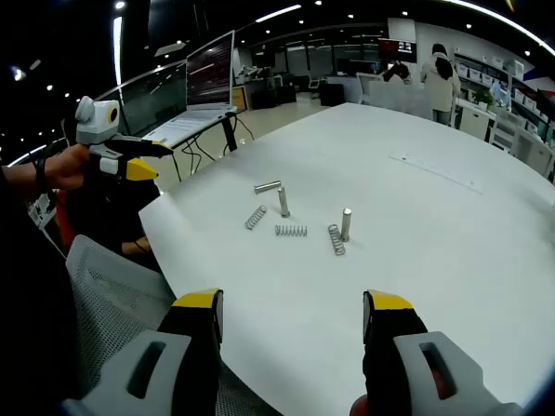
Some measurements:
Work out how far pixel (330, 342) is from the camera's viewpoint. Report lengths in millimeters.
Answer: 183 mm, roughly.
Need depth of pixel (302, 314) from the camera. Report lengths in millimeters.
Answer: Its depth is about 217 mm.
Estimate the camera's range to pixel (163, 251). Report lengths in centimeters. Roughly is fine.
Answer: Estimated at 33 cm.
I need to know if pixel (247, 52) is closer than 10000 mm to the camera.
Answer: Yes.
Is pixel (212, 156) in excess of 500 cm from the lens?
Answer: No.
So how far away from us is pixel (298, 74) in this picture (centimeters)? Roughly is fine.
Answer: Depth: 443 cm.
